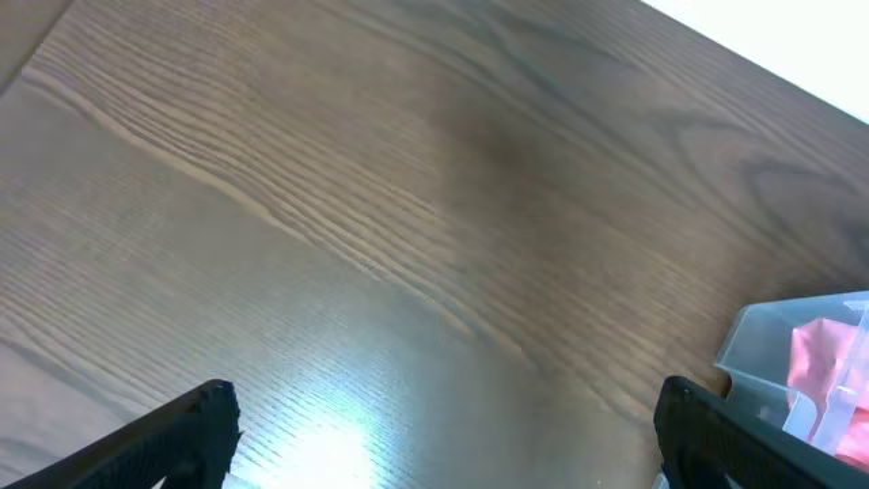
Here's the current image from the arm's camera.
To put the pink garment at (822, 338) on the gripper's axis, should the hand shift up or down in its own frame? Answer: Down.
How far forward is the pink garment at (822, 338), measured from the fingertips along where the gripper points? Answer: Approx. 192mm.
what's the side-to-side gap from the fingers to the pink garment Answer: Right 289mm.
